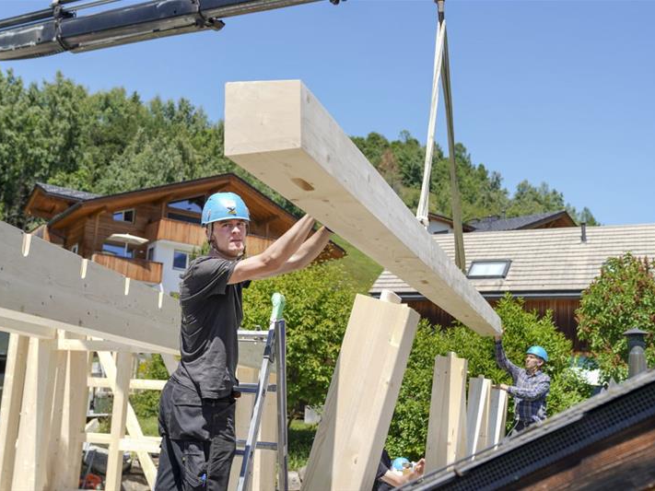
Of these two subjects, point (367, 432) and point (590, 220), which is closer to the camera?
point (367, 432)

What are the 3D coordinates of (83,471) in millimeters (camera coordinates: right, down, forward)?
(-3370, 3115, 9977)

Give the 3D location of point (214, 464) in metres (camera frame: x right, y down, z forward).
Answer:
(-0.43, 0.83, 2.75)

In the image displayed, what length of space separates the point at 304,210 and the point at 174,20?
627 cm

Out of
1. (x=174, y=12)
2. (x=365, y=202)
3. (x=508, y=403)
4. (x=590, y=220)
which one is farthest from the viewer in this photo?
(x=590, y=220)

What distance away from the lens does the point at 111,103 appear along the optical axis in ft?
214

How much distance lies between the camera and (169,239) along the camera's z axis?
32.2 metres

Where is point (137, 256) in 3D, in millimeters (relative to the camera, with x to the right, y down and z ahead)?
(-8930, 520, 34054)

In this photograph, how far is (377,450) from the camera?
2.59 m

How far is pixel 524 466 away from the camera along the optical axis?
3.97ft

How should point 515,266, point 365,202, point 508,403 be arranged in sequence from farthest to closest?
1. point 515,266
2. point 508,403
3. point 365,202

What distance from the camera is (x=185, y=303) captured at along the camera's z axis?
2.85 meters

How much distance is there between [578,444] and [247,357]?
14.0 feet

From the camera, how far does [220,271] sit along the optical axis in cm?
270

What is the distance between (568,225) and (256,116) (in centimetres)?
3977

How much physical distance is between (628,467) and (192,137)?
64840 millimetres

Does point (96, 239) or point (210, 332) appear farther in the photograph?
point (96, 239)

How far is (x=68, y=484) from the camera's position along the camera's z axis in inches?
289

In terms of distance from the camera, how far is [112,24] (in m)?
7.96

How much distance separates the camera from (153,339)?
4.92 m

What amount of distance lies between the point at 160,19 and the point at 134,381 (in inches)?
164

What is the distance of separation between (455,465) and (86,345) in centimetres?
568

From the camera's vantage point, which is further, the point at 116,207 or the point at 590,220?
the point at 590,220
